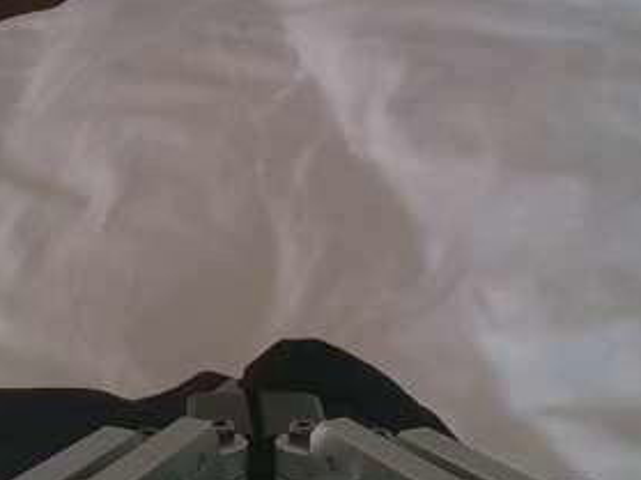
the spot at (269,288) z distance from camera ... 471 mm
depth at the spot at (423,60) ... 641 mm
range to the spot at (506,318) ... 405 mm
